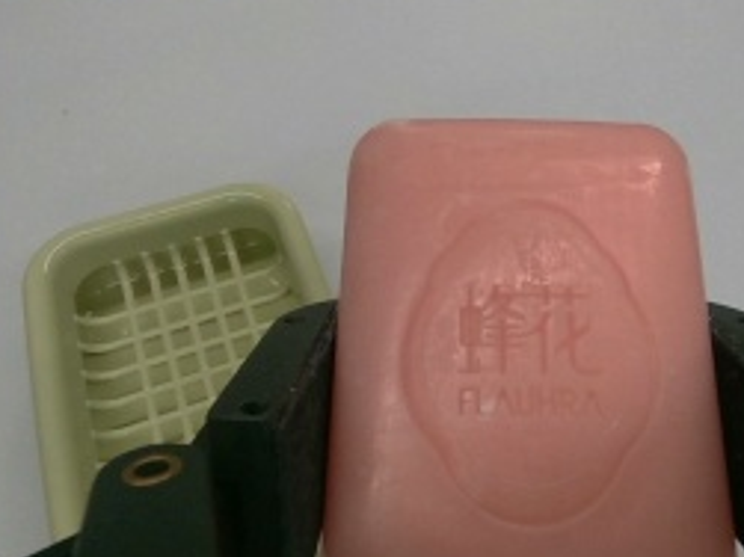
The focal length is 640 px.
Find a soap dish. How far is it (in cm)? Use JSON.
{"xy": [164, 285], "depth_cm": 21.0}
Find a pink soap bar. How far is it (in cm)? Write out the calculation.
Location: (529, 525)
Edges: (336, 394), (712, 394)
Span in the image = 712 - 336 = 376 px
Actual span: about 4.7 cm
Depth = focal length * actual span / span in the image = 640 * 4.7 / 376 = 8.0 cm
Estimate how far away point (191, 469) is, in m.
0.065
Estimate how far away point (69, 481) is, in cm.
16.3
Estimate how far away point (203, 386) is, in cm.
19.4
